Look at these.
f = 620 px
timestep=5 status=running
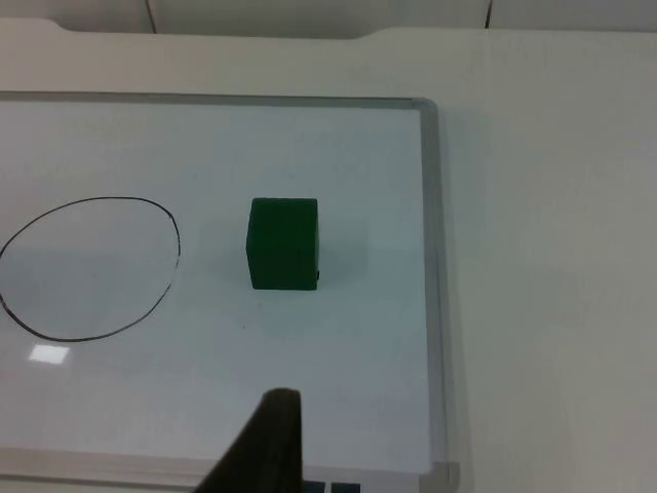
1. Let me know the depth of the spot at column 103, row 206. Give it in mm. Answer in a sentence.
The depth of the spot at column 103, row 206 is 535 millimetres.
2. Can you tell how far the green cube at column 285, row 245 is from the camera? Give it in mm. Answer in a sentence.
Relative to the camera, the green cube at column 285, row 245 sits at a depth of 428 millimetres.
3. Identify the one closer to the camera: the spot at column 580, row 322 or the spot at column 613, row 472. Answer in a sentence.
In the depth comparison of the spot at column 580, row 322 and the spot at column 613, row 472, the closer one is the spot at column 613, row 472.
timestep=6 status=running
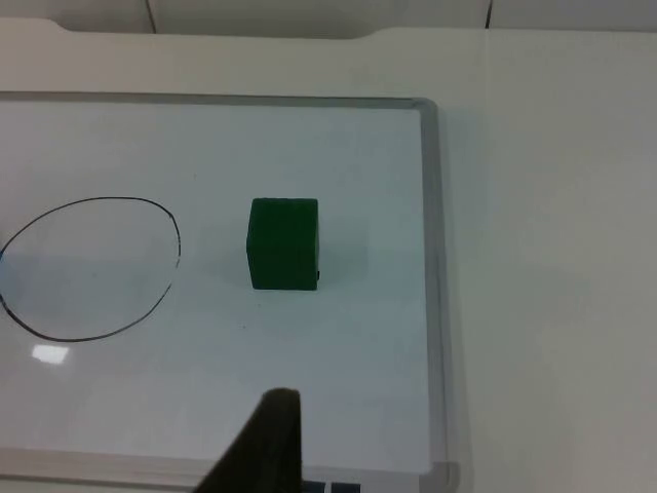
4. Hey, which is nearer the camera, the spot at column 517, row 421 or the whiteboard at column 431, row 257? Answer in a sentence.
Of the spot at column 517, row 421 and the whiteboard at column 431, row 257, the camera is closer to the spot at column 517, row 421.
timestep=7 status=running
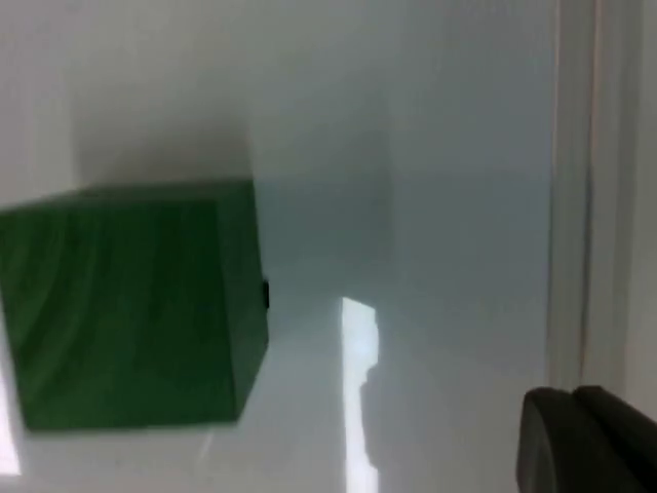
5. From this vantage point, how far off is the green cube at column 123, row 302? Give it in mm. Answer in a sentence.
Judging by eye, the green cube at column 123, row 302 is 139 millimetres from the camera.
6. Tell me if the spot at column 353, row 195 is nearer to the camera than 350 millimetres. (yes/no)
Yes
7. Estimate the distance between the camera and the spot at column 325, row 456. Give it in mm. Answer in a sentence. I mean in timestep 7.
The distance from the camera to the spot at column 325, row 456 is 198 millimetres.
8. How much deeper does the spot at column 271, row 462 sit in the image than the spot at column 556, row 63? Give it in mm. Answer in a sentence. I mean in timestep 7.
Along the viewing axis, the spot at column 271, row 462 lies beyond the spot at column 556, row 63 by 28 millimetres.
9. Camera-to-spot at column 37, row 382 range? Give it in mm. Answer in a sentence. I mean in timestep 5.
The estimated depth of the spot at column 37, row 382 from the camera is 428 millimetres.
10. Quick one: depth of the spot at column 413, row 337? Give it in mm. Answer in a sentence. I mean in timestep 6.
Judging by eye, the spot at column 413, row 337 is 438 millimetres from the camera.
